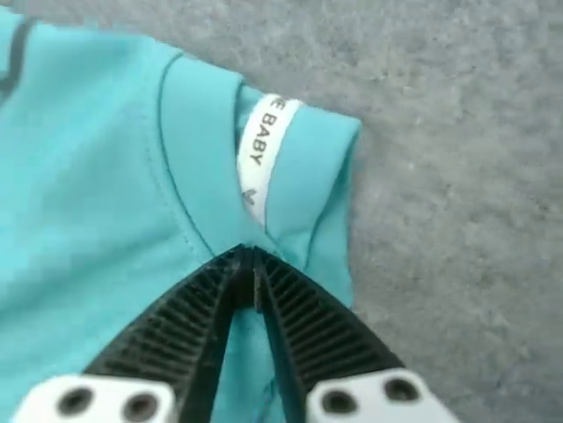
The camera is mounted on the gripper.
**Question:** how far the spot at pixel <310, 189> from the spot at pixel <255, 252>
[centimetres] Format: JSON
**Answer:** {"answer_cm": 2.5}

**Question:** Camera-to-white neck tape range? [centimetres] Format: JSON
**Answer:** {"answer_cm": 11.7}

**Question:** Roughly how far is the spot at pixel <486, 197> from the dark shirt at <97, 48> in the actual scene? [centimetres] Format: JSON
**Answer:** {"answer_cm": null}

